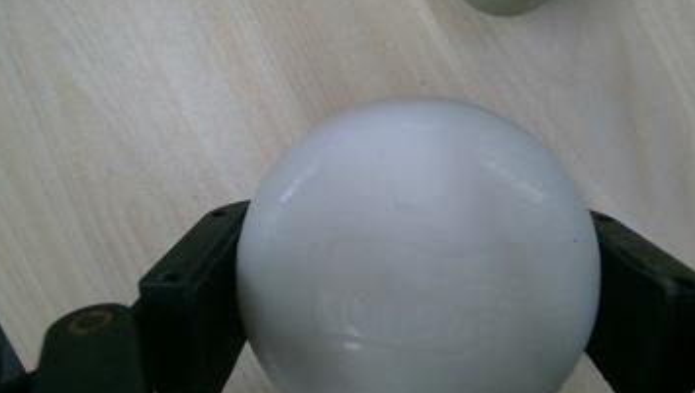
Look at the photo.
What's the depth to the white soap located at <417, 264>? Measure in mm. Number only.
67
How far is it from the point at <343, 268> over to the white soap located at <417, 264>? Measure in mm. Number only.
12
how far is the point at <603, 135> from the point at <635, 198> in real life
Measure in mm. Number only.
26
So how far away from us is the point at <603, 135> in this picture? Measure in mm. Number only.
149
